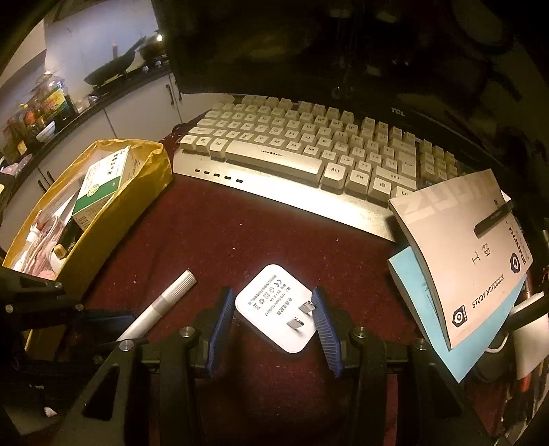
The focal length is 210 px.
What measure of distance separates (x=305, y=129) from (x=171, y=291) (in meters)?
0.215

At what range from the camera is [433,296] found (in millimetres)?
121

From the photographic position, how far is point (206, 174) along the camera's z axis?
226mm

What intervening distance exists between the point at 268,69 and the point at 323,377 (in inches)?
13.22

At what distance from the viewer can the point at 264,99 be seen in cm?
25.4

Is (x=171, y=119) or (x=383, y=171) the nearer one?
(x=383, y=171)

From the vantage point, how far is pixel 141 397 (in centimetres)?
4.8

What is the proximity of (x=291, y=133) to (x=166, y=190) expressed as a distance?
158 millimetres

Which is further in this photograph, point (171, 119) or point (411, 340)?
point (171, 119)

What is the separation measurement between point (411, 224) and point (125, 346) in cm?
19.9

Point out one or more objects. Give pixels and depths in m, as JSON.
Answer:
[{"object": "charger", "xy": [278, 305], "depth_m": 0.120}, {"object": "open yellow fabric storage box", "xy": [116, 213], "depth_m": 0.164}, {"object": "keyboard", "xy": [308, 154], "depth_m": 0.201}]

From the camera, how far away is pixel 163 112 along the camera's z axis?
34.05 inches

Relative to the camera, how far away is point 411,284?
0.131 metres

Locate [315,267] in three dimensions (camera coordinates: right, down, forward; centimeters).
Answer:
(3.6, 2.4, 16.4)

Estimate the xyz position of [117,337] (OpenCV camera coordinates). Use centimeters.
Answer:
(-12.2, 8.0, 12.1)

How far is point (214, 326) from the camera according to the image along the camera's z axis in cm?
8.3

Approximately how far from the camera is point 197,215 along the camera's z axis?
19.7 centimetres

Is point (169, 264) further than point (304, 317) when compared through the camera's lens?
Yes
